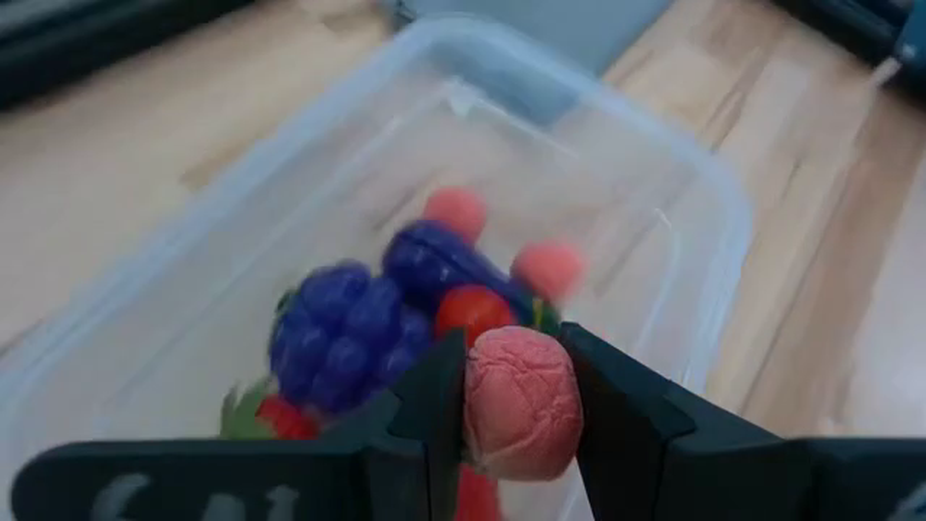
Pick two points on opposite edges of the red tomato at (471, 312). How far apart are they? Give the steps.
Actual size ≈ 2.5 cm
Edges: (435, 330), (501, 298)
Apparent size = √((501 − 435)² + (330 − 298)²) = 73 px
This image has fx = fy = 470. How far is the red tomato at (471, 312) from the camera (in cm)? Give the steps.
Distance from the camera = focal length × actual size / apparent size = 470 × 2.5 / 73 = 16.1 cm
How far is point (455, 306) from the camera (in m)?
0.153
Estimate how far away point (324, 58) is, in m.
0.250
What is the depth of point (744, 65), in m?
0.325
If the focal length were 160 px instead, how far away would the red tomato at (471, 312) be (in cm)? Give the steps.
Distance from the camera = focal length × actual size / apparent size = 160 × 2.5 / 73 = 5.5 cm
